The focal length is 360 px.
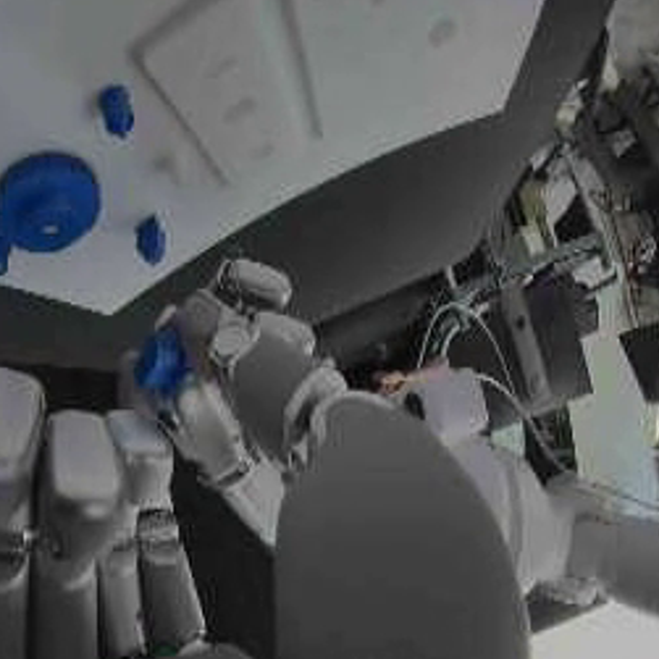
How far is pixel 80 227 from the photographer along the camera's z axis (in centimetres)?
16.9

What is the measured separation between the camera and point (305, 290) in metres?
0.537

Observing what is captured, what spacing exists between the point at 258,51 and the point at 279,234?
202mm

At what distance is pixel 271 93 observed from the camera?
0.606ft

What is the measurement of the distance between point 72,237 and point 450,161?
32.9 centimetres

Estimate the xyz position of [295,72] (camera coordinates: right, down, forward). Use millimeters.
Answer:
(-11, -111, 181)

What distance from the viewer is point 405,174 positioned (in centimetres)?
34.3

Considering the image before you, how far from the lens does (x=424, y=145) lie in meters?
0.307

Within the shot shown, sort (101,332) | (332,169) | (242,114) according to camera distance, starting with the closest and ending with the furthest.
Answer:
(242,114) < (332,169) < (101,332)

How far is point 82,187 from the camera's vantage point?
0.155m

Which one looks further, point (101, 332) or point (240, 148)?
point (101, 332)

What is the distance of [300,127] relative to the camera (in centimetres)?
22.2

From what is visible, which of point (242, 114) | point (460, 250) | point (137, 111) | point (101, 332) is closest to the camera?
point (137, 111)

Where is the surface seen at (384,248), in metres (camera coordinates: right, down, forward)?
(0.078, -0.090, 0.506)

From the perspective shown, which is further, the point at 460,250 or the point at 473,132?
the point at 460,250

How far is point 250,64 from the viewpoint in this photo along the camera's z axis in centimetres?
16.1

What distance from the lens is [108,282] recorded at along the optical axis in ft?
0.883

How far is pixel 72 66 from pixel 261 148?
123 millimetres

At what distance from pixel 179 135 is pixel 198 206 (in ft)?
0.228

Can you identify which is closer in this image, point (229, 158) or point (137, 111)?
point (137, 111)

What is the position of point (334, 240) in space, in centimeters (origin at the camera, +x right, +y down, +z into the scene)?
(0.8, -8.2, 42.0)

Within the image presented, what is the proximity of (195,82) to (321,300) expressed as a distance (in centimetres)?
47.2
